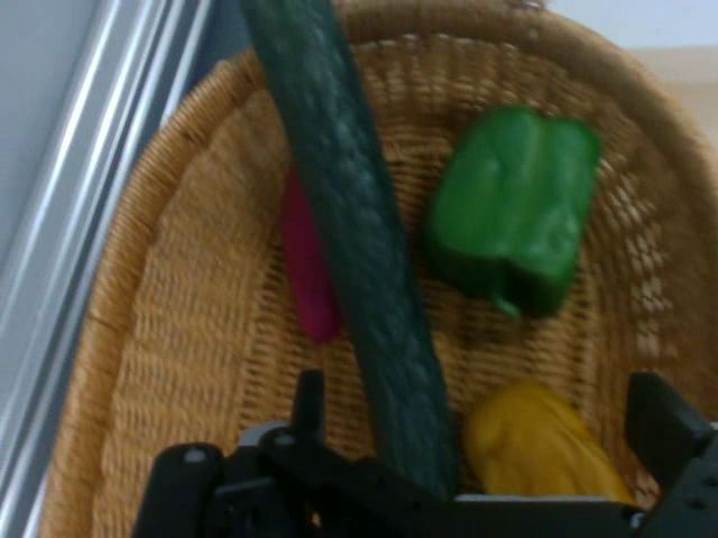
### How far into the scene is pixel [200, 177], counting from the camera? No need to be exact.
33 centimetres.

### Can you tell how far pixel [411, 46] is from the camera? No need to be exact.
31 centimetres.

### Let me know the depth of pixel [565, 465]. No need to be exact.
25 centimetres.

### Range to pixel [169, 101]? No need to be exact.
48 centimetres.

### does pixel [298, 291] sit further than 20 centimetres away from the lens
Yes.

### how far is it pixel [411, 46] to pixel [298, 291]
No need to be exact.
13 centimetres.

### How far are pixel [298, 116] and pixel [200, 177] from each other? No need to be exact.
8 centimetres.

### Would pixel [614, 234] be more than 50 centimetres from the camera in this shot?
No.

